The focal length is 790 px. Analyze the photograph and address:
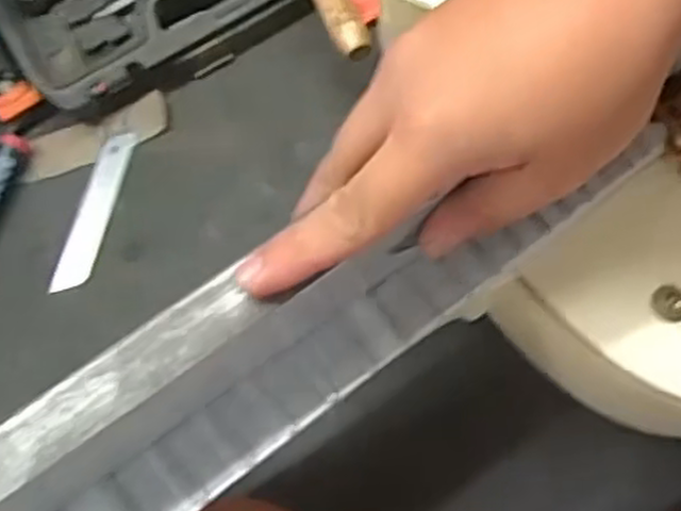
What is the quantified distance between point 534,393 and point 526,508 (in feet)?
0.20

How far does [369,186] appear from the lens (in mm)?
279

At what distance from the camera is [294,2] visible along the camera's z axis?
20.07 inches

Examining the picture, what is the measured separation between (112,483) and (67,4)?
0.32 meters

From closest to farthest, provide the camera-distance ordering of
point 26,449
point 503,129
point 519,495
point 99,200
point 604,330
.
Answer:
point 503,129, point 26,449, point 604,330, point 519,495, point 99,200

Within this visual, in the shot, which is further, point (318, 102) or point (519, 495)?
point (318, 102)

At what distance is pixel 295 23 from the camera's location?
0.51 meters

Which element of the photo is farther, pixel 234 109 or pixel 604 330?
pixel 234 109

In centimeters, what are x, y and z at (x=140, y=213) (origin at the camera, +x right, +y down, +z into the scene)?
(-12.3, -2.6, 51.2)

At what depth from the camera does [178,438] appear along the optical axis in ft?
1.12

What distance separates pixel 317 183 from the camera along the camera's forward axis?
31.9cm

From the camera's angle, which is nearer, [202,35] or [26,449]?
[26,449]

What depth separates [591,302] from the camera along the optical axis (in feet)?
1.12

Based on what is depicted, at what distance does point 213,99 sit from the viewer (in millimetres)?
515

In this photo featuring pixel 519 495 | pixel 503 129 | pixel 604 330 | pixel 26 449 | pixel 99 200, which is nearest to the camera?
pixel 503 129

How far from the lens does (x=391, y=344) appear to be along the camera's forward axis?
0.34m

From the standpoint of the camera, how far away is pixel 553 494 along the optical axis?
0.42m

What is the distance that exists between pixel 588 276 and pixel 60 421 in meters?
0.22

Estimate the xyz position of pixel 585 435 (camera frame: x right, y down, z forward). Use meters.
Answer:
(0.133, 0.098, 0.419)

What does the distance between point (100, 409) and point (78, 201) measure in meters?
0.24

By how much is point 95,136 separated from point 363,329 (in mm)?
258

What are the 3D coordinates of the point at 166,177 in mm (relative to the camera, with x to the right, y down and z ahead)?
(-108, -49, 514)

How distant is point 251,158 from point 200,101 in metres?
0.05
